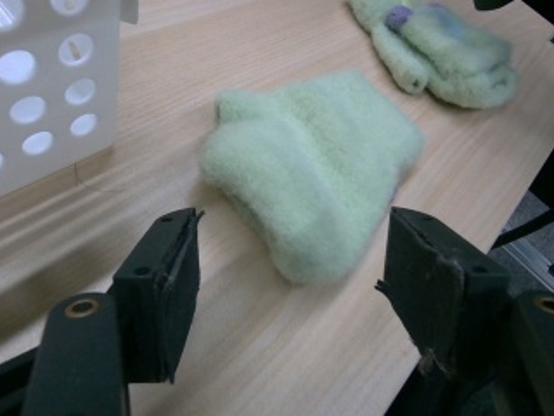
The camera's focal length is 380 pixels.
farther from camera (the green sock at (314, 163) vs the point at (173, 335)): the green sock at (314, 163)
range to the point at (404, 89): 22.7 cm
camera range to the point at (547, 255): 115.8 cm
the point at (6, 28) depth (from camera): 7.6 cm
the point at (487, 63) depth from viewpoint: 22.2 cm
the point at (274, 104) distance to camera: 16.4 cm
